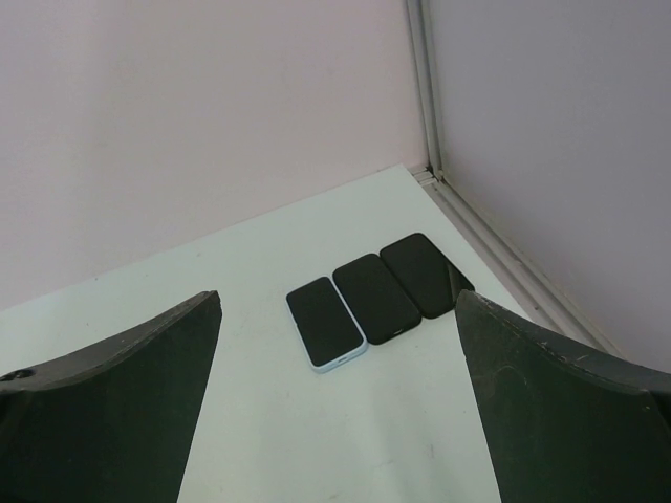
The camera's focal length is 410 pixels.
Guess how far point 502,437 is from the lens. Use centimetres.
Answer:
10.9 centimetres.
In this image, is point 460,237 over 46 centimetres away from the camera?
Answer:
yes
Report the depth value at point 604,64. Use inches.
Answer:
Somewhere near 13.5 inches.
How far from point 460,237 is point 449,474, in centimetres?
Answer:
About 32.8 centimetres, straight-line.
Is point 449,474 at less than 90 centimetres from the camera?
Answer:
yes
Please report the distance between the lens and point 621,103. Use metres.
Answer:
Roughly 0.341 metres from the viewpoint.
